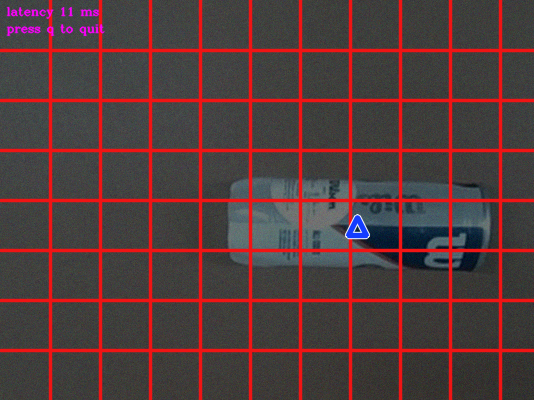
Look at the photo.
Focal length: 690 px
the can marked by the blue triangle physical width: 7.0 cm
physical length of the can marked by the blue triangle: 21.3 cm
